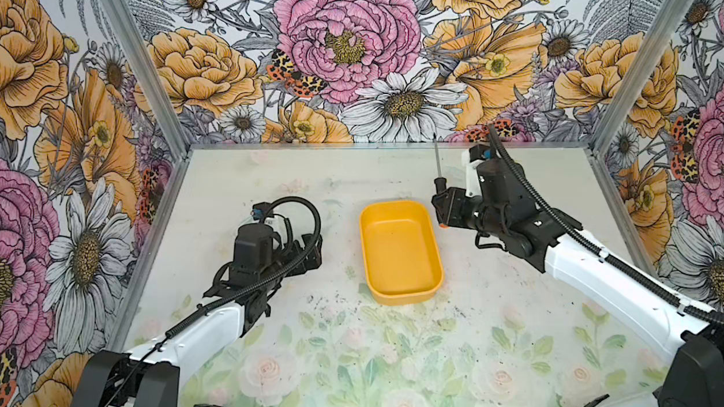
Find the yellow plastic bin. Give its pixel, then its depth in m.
(401, 255), 0.997 m
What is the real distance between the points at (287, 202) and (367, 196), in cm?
38.1
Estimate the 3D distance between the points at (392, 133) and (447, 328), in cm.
57.2
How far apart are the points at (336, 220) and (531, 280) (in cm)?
47.2
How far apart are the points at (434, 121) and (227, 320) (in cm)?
81.1
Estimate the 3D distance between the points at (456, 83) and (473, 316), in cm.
57.4
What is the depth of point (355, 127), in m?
1.238
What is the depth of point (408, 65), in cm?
108.2
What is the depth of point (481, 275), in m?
0.981
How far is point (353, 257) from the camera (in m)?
1.014
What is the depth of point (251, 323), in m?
0.671
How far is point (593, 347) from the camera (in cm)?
88.2
